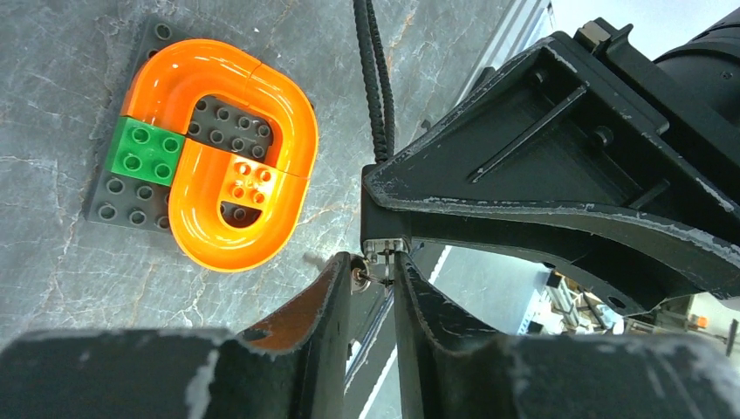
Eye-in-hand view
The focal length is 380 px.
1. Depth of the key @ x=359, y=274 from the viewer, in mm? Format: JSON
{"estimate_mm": 146}
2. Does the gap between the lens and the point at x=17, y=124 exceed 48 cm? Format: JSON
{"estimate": false}
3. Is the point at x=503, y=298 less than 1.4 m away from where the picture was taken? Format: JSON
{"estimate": true}
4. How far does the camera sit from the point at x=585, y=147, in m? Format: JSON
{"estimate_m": 0.13}
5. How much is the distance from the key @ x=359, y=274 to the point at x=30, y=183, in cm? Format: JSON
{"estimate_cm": 19}
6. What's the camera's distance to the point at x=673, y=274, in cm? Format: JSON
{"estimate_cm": 14}
